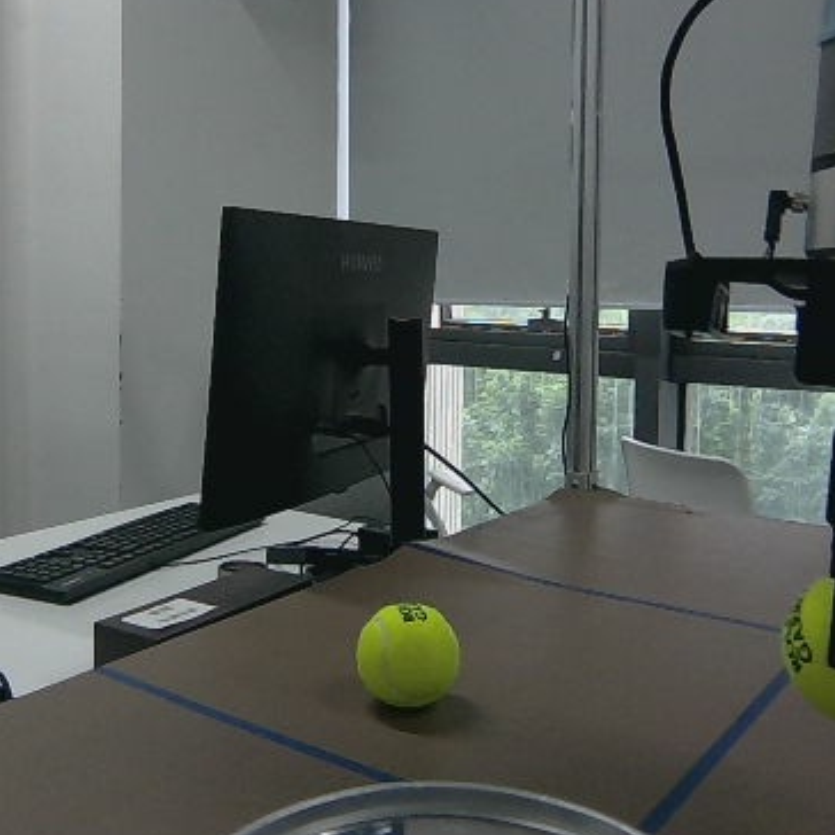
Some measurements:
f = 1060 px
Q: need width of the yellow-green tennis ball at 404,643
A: About 0.068 m.
